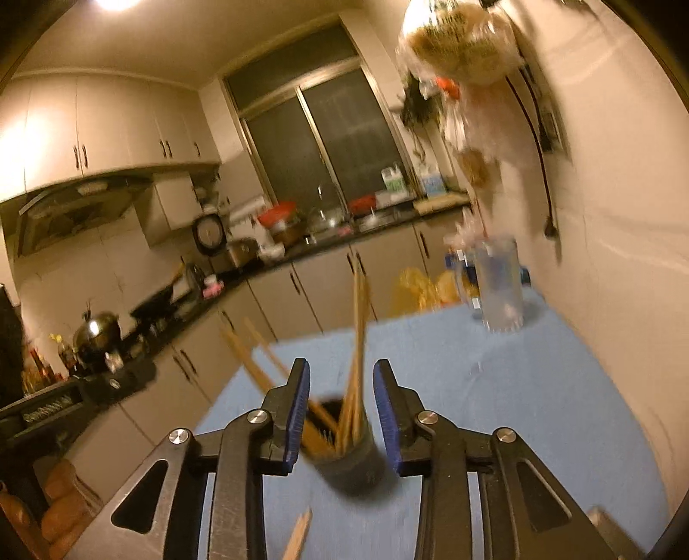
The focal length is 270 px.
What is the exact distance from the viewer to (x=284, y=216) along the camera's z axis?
1779mm

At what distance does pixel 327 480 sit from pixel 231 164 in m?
2.236

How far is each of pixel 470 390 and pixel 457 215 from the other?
1.149 meters

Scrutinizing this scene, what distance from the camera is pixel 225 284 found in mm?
1560

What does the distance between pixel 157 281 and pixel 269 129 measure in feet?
4.747

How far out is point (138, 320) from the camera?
1240 mm

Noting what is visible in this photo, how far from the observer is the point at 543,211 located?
0.499 meters

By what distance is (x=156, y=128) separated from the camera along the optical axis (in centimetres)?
116.4

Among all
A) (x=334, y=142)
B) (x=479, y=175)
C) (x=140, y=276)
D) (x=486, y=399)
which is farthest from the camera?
(x=334, y=142)

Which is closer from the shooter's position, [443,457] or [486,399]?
[443,457]

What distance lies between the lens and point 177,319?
118.5cm

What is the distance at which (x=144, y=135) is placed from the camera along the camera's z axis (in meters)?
1.065

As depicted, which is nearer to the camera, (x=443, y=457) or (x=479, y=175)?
(x=443, y=457)

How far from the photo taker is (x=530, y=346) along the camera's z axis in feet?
1.094

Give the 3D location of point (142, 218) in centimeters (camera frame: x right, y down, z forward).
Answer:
(-133.4, -53.8, 136.5)

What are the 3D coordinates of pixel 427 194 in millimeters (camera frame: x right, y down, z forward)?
(582, -687, 1596)

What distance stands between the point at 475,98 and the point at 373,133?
58.71 inches

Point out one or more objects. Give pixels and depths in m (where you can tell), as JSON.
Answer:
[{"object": "yellow bag", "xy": [422, 289], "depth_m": 0.730}, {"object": "clear plastic jug", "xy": [498, 284]}, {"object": "chopsticks", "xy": [358, 345]}]
